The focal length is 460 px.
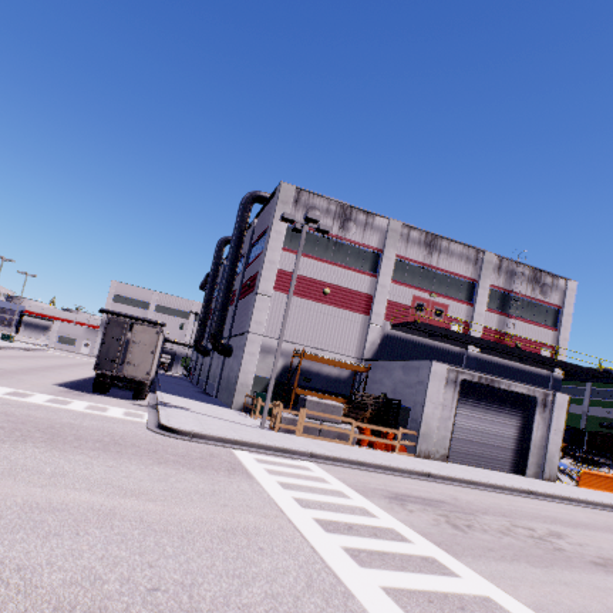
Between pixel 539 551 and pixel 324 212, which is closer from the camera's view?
pixel 539 551

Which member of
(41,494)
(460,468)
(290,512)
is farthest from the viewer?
(460,468)

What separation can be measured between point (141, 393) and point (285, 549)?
1846cm

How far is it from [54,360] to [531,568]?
46.5m

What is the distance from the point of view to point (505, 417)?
81.3 ft

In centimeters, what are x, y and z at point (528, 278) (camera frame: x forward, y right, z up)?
(3602, 1707, 201)

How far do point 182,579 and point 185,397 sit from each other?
25.2 metres

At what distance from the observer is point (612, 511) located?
19667mm

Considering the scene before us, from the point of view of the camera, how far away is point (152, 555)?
17.9 feet

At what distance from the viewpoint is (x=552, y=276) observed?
1449 inches

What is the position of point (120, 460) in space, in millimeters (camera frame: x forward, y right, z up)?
(9966, -4239, -3525)

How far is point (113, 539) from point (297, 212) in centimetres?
2649

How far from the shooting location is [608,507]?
2013 cm

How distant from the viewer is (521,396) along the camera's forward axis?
25357mm

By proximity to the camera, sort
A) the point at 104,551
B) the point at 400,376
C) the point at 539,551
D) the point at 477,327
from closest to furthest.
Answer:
the point at 104,551, the point at 539,551, the point at 400,376, the point at 477,327

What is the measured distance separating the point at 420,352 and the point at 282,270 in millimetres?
11393

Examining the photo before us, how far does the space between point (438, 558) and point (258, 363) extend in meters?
21.3

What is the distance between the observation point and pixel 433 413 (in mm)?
22789

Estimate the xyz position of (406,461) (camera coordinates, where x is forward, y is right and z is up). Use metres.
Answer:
(19.65, 4.36, -6.86)

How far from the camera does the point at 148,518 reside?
6.72 meters

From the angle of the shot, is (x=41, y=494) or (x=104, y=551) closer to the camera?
(x=104, y=551)

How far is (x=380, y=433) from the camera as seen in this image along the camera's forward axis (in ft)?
79.8

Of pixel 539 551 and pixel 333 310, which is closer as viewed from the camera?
pixel 539 551
